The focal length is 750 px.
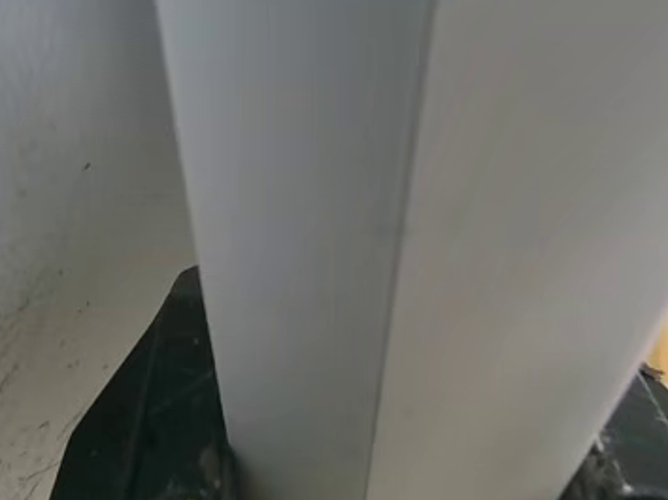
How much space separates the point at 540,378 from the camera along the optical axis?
0.057 m

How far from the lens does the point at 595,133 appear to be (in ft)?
0.160

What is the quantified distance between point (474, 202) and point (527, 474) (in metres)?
0.026

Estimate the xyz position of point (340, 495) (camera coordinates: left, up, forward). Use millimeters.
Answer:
(0, -21, 64)

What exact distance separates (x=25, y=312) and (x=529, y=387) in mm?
64

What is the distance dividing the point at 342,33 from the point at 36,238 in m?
0.059

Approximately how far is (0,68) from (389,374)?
5.1cm

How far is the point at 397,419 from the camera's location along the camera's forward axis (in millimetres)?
58

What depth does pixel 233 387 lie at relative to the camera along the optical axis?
0.061 meters

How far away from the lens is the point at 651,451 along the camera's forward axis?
2.46 inches

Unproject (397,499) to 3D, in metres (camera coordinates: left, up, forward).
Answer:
(-0.005, -0.021, 0.064)

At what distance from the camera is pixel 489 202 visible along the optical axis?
0.051m

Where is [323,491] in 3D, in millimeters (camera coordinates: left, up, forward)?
(1, -20, 64)

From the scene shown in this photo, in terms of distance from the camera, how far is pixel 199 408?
62mm

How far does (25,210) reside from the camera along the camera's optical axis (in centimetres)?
8.5

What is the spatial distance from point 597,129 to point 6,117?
0.197 ft

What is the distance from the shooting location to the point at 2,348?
0.091 metres
